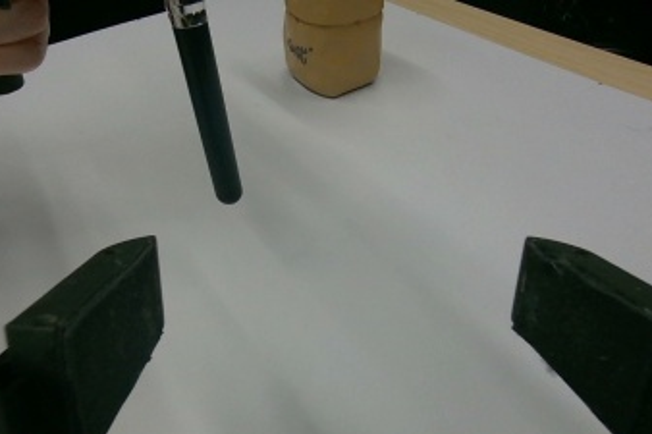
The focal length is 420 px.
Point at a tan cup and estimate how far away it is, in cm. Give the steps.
Pixel: (332, 45)
Edge pixels: (286, 49), (380, 49)
Size in pixels = 380 - 286 = 94 px
Real size ≈ 7.3 cm
Depth = focal length * real size / size in pixels = 420 * 7.3 / 94 = 32.6 cm
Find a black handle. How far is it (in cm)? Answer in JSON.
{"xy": [209, 107], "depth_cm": 15.1}
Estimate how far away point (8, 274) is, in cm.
23.3
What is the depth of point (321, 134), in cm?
30.3
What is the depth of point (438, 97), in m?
0.326
